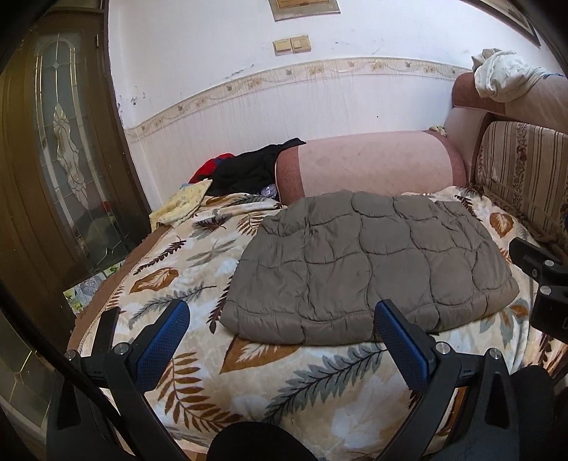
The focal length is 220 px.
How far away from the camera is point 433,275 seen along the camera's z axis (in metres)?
0.267

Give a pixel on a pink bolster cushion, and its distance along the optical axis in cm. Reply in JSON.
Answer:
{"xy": [369, 163], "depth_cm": 72.7}

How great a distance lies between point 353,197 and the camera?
42.3 centimetres

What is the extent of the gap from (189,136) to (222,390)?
3.840ft

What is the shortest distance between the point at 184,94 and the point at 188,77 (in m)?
0.099

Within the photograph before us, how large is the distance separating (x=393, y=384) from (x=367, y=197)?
0.344 m

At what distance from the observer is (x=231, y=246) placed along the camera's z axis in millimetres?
631

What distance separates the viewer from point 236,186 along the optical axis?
35.15 inches

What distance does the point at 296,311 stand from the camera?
292 mm

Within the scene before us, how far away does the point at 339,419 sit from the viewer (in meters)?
0.200

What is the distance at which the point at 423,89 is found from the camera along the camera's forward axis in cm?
73.2

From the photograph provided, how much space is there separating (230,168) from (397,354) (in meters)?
0.982

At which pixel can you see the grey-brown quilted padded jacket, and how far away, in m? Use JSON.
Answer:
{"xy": [362, 262], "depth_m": 0.313}

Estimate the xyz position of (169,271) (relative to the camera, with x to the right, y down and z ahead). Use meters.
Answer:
(-0.327, 0.097, 0.569)

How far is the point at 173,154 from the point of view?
3.560 feet

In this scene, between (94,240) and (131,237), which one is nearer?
(94,240)

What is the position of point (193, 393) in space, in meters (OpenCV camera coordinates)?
(-0.140, 0.243, 0.256)

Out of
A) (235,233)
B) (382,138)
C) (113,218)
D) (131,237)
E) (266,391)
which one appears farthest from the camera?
(131,237)

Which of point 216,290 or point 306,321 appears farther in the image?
point 216,290
